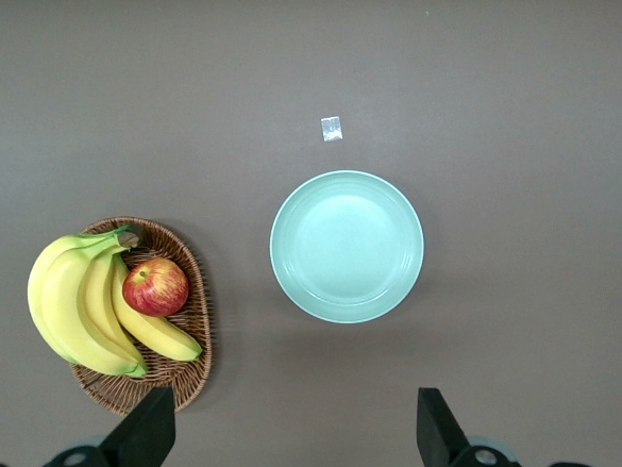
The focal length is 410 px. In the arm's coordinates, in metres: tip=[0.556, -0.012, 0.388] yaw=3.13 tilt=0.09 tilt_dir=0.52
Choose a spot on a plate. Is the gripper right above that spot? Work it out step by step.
Plate: at (347, 238)
Spot straight below the gripper: (337, 249)
Gap right in the picture ≈ 0.013 m
Gap up in the picture ≈ 0.013 m
Picture right, in the arm's axes = (cos(yaw), sin(yaw)) = (cos(3.13), sin(3.13)) = (-1.000, 0.012)
Picture up, in the arm's axes = (-sin(yaw), cos(yaw)) = (-0.012, -1.000)
Move = gap right × picture right + gap up × picture up = 0.013 × (-1.000, 0.012) + 0.013 × (-0.012, -1.000) = (-0.013, -0.013) m
Goal = tip + move = (0.556, -0.012) + (-0.013, -0.013) = (0.543, -0.025) m
Distance to move = √((-0.013)² + (-0.013)²) = 0.018 m
Lined up (within 0.02 m)? 0.018 < 0.02, so yes
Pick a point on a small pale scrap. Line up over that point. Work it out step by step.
Small pale scrap: at (331, 123)
Spot straight below the gripper: (337, 249)
Gap right in the picture ≈ -0.006 m
Gap up in the picture ≈ 0.163 m
Picture right, in the arm's axes = (cos(yaw), sin(yaw)) = (cos(3.13), sin(3.13)) = (-1.000, 0.012)
Picture up, in the arm's axes = (-sin(yaw), cos(yaw)) = (-0.012, -1.000)
Move = gap right × picture right + gap up × picture up = -0.006 × (-1.000, 0.012) + 0.163 × (-0.012, -1.000) = (0.004, -0.163) m
Goal = tip + move = (0.556, -0.012) + (0.004, -0.163) = (0.560, -0.175) m
Distance to move = √(0.004² + (-0.163)²) = 0.163 m
Lined up already (within 0.02 m)? 0.163 ≥ 0.02, so no
